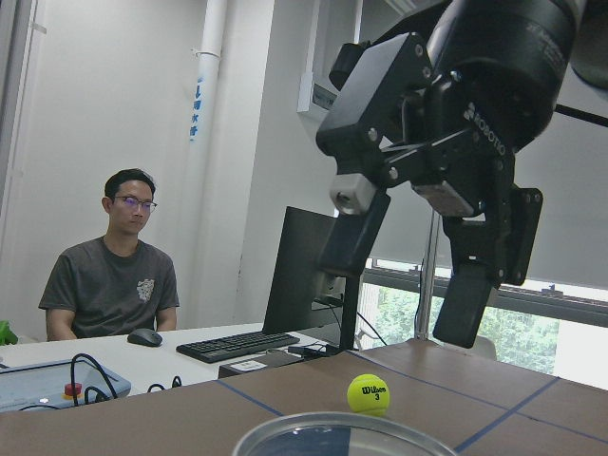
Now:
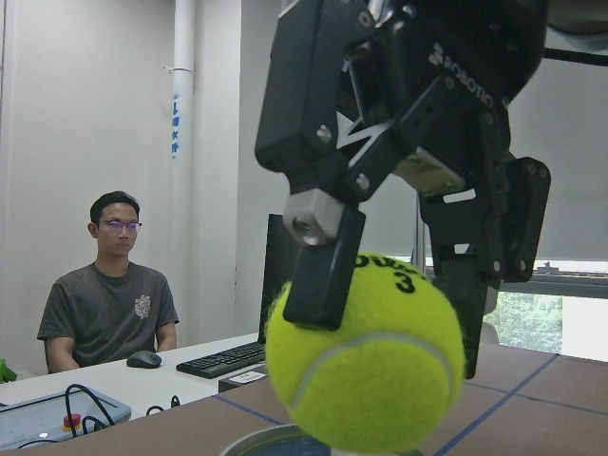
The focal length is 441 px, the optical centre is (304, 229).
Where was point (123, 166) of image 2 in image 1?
[140, 144]
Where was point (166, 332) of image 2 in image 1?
[166, 316]
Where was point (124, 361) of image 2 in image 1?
[125, 336]
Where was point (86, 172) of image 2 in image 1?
[104, 146]
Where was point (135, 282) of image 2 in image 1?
[141, 263]
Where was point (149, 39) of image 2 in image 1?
[179, 20]
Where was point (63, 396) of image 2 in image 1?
[67, 364]
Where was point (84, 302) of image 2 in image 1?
[90, 274]
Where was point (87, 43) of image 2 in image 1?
[118, 18]
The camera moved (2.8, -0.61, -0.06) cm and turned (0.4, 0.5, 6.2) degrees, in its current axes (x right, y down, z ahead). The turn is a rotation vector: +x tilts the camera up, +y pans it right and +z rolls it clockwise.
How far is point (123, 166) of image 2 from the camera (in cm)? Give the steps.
Same point in image 1: (140, 144)
Lens distortion: small
Without the rotation = (140, 144) rotated by (-0.4, -0.5, -6.2) degrees = (128, 165)
Disparity in x = 128 - 123 = 5 px, too small to triangulate
Depth ≈ 255.1 cm
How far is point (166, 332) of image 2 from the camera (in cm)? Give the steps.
Same point in image 1: (166, 316)
Lens distortion: small
Without the rotation = (166, 316) rotated by (-0.4, -0.5, -6.2) degrees = (172, 334)
Disparity in x = 172 - 166 = 6 px, too small to triangulate
Depth ≈ 179.7 cm
